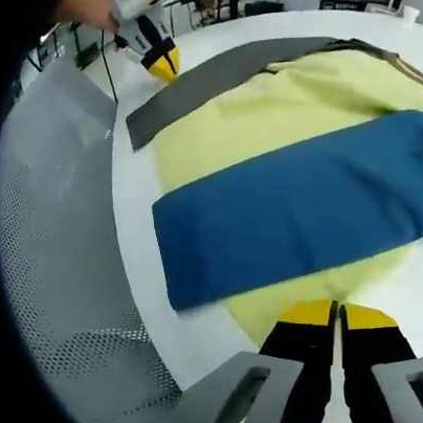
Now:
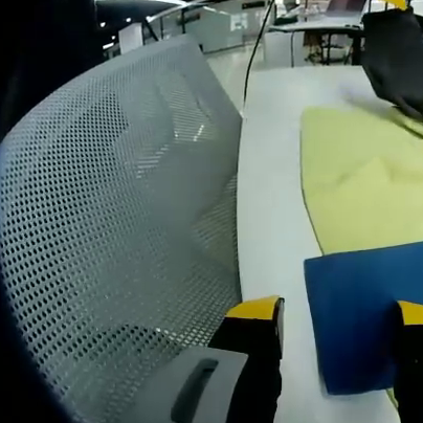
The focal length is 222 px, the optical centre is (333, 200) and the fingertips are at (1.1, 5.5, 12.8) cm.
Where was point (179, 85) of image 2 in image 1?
[68, 101]
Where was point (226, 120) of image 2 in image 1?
[108, 112]
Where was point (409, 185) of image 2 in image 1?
[241, 114]
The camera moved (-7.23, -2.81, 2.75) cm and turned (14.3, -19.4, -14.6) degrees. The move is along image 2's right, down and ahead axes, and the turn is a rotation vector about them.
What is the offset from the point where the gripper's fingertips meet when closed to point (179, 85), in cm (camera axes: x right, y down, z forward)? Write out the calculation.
Match in image 1: (68, 101)
Lens distortion: too large to triangulate
Depth ≈ 17.1 cm
Right of the camera ≈ -16.6 cm
Down from the camera ≈ -12.4 cm
Offset = (right, down, depth) − fingertips = (-16.6, -12.4, 17.1) − (1.1, 5.5, 12.8) = (-17.7, -17.9, 4.3) cm
Between the fingers? no
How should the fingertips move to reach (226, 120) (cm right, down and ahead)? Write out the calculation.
Match in image 1: (108, 112)
Lens distortion: too large to triangulate
Depth ≈ 25.4 cm
Right of the camera ≈ -14.1 cm
Down from the camera ≈ -10.5 cm
Offset = (right, down, depth) − fingertips = (-14.1, -10.5, 25.4) − (1.1, 5.5, 12.8) = (-15.2, -16.0, 12.6) cm
Between the fingers? no
